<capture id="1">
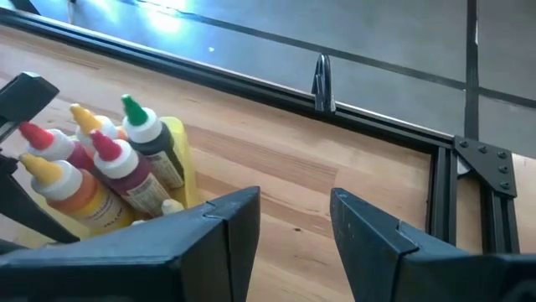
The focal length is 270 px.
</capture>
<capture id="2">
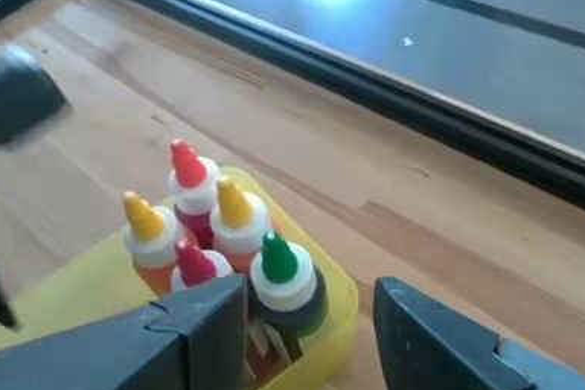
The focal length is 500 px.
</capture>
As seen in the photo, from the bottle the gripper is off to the right.
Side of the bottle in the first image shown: left.
